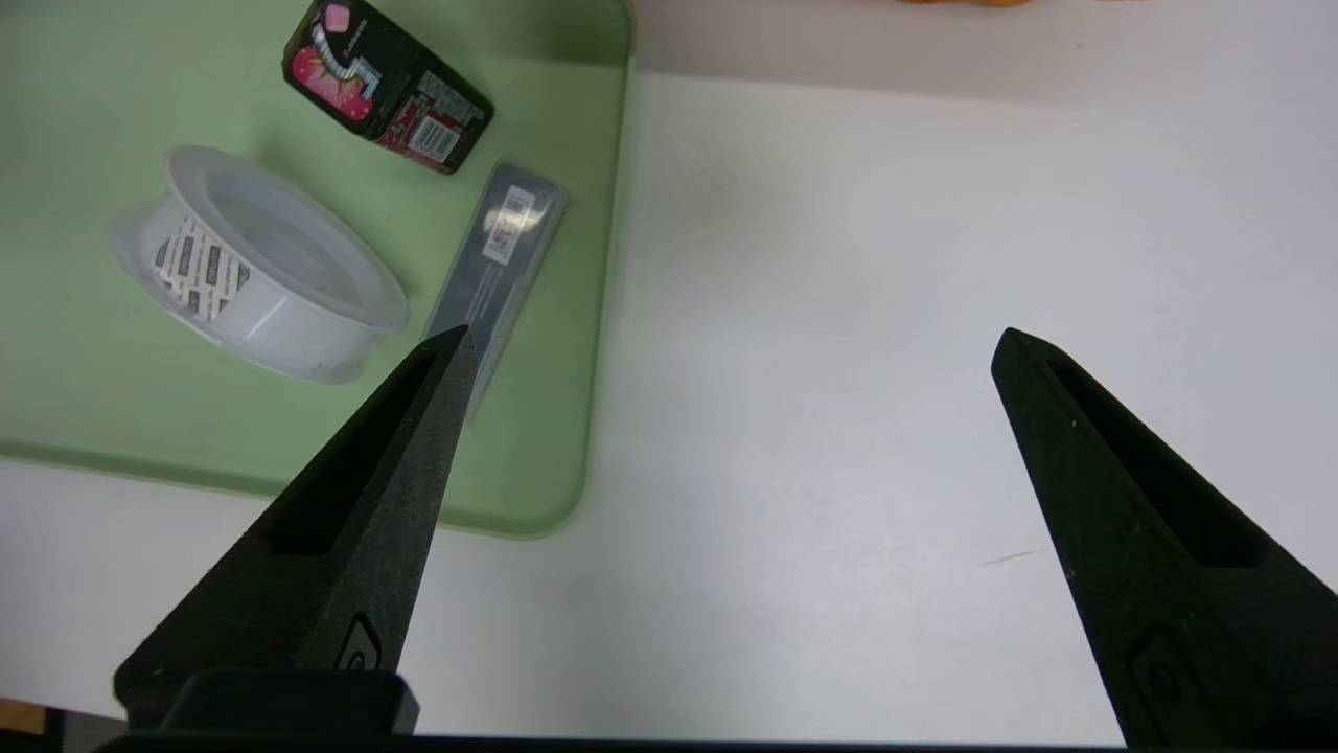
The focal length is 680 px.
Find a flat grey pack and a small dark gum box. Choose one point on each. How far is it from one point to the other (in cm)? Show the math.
Flat grey pack: at (500, 260), depth ≈ 31.2 cm
Small dark gum box: at (388, 86), depth ≈ 24.4 cm
Gap across the image ≈ 5.6 cm
Depth gap = 31.2 − 24.4 = 6.8 cm
Distance = √(gap across the image² + depth gap²) = √(5.6² + 6.8²) = 8.8 cm
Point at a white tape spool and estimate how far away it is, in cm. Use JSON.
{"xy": [256, 276], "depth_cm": 24.0}
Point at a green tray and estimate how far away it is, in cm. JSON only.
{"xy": [84, 409], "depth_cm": 35.5}
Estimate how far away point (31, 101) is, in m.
0.345
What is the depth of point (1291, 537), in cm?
30.1
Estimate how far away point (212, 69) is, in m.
0.334
